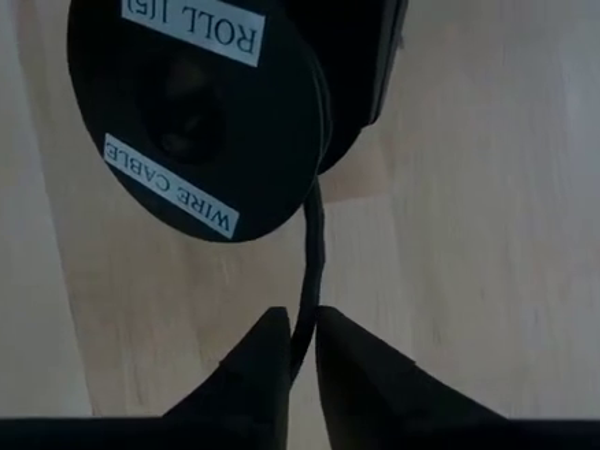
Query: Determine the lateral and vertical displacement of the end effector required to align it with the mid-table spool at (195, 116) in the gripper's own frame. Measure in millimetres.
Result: 24 millimetres left / 49 millimetres up
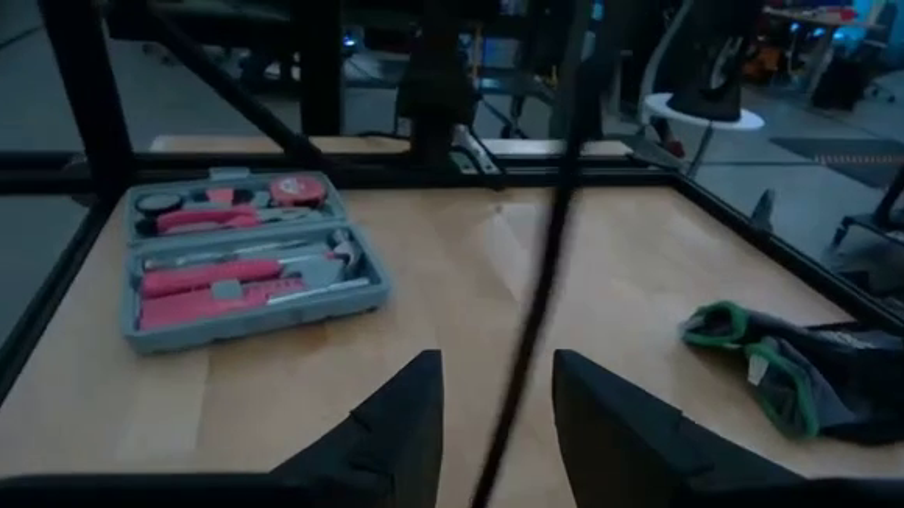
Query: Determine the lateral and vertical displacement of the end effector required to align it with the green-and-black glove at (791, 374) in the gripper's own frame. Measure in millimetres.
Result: 237 millimetres right / 136 millimetres down
